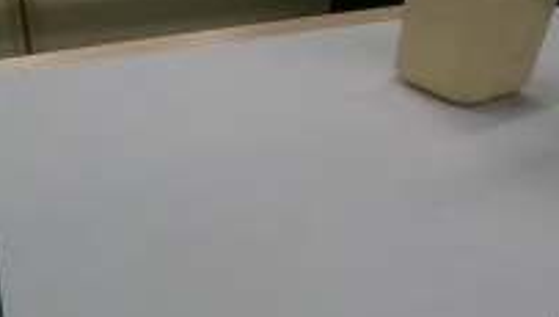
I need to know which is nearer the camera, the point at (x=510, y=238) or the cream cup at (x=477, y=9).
point at (x=510, y=238)
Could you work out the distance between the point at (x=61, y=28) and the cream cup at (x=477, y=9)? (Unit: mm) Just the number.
1343
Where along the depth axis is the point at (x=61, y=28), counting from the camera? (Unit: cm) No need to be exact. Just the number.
154
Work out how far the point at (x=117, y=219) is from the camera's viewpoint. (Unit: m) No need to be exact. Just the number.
0.28
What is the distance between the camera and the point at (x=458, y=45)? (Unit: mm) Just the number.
425
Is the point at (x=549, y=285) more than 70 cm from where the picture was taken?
No
